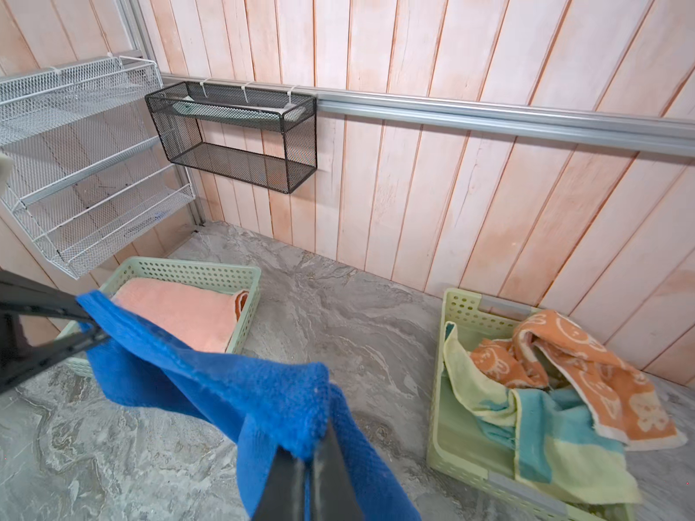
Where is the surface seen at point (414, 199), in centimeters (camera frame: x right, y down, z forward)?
(12.7, -11.6, 60.6)

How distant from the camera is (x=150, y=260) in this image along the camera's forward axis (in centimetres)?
62.7

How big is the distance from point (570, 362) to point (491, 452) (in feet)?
0.584

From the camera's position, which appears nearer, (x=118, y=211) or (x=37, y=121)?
(x=37, y=121)

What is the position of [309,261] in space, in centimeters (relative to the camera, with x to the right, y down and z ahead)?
(-10.7, 0.1, 76.1)

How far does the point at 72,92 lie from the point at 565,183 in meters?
0.845

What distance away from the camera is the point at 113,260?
2.236ft

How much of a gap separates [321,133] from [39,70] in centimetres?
54.6

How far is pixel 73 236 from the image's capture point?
0.538 m

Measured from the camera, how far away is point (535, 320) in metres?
0.535

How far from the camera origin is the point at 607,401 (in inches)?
17.50

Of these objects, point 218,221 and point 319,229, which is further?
point 218,221

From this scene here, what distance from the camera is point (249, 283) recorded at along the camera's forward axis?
64.8cm

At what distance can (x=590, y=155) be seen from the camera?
18.54 inches

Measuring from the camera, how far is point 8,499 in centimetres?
36.8

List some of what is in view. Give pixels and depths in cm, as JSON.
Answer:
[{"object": "mint-green perforated plastic basket", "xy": [186, 266], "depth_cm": 63.3}, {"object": "folded plain pink towel", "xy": [178, 316], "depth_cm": 58.6}, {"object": "yellow-green perforated plastic basket", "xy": [462, 311], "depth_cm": 61.7}]

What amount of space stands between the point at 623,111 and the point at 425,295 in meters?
0.411

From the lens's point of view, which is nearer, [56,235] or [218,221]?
[56,235]
